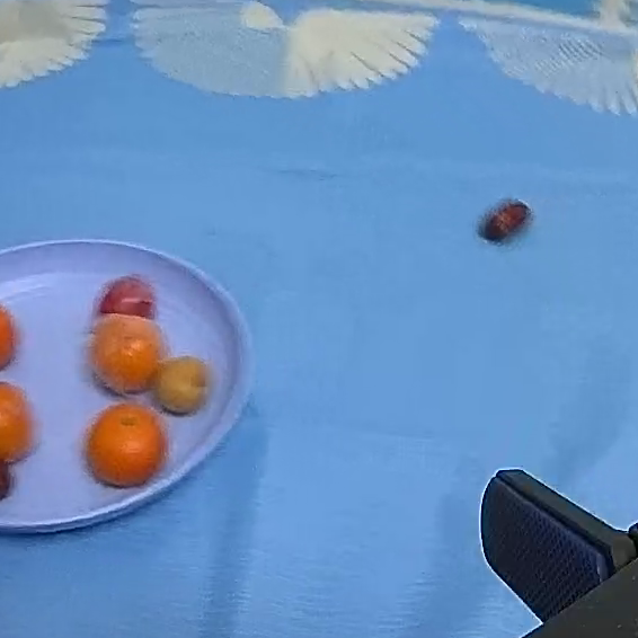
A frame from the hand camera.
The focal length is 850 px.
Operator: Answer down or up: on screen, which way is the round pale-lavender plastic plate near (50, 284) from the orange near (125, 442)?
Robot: up
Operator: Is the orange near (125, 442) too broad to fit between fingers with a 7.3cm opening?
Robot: no
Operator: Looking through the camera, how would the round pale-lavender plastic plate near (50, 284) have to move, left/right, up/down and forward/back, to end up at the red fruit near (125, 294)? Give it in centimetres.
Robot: 4.7cm right / 0.5cm down / 3.3cm back
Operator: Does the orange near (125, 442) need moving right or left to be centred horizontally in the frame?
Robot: right
